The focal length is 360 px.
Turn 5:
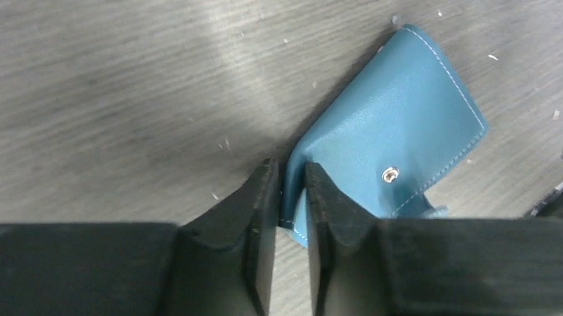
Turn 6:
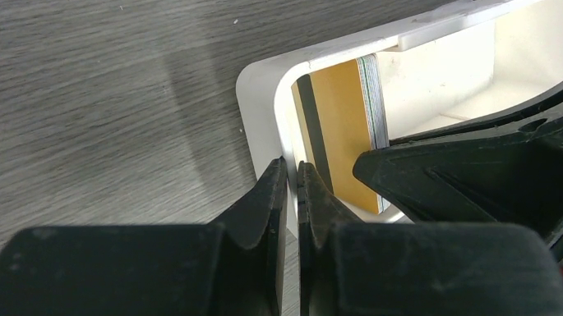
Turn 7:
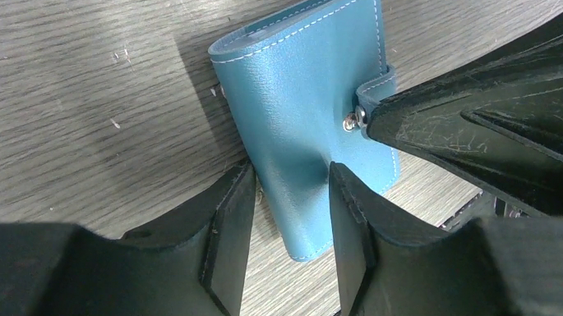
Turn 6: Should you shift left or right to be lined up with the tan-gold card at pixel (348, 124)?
right
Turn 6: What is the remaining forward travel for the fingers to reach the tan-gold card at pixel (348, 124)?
approx. 0.039 m
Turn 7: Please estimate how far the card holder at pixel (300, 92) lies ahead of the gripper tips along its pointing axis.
approx. 0.010 m
